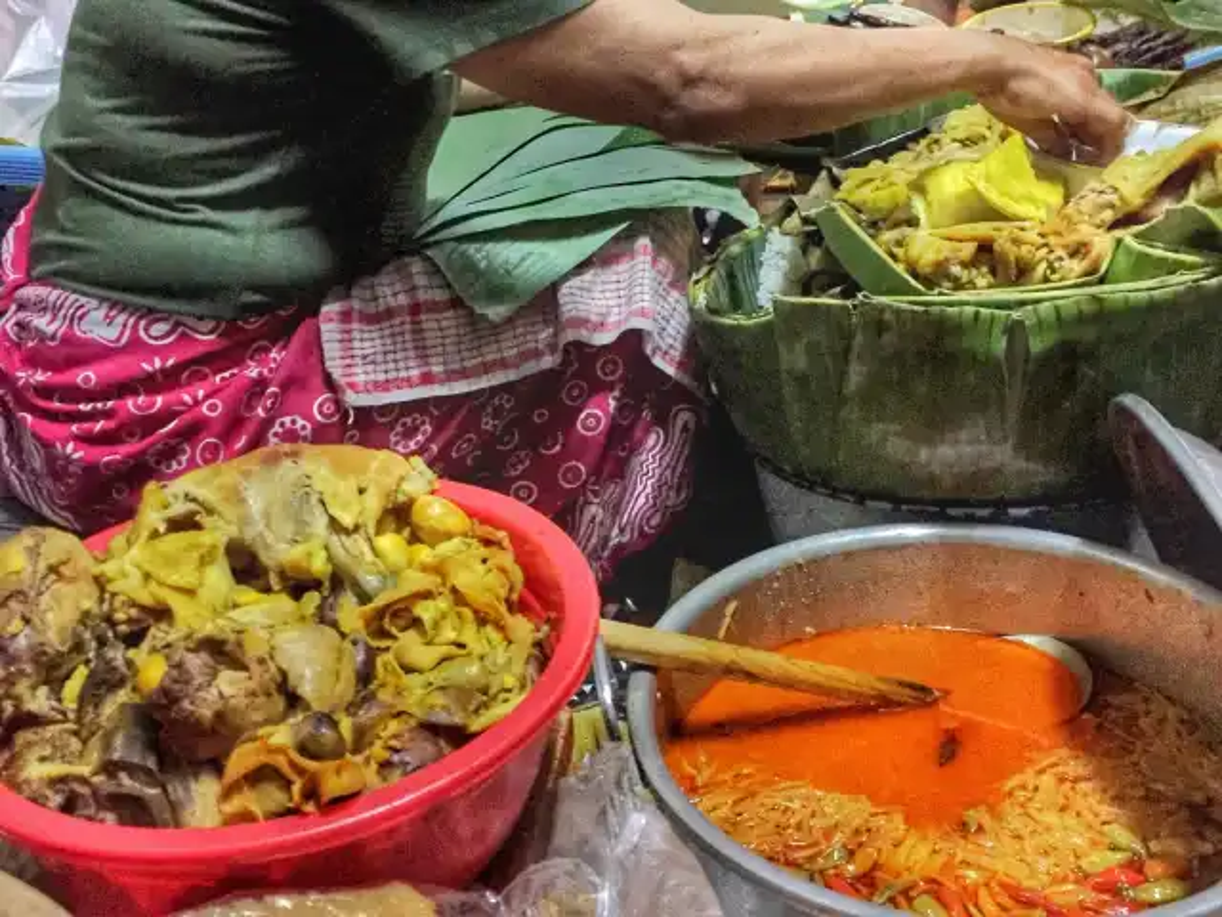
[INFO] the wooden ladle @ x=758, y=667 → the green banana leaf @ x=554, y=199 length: 0.40m
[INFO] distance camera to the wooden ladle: 1.17m
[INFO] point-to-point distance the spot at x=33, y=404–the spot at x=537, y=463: 0.35m
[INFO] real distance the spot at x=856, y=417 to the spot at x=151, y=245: 0.48m
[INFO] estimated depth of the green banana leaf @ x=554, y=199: 1.40m
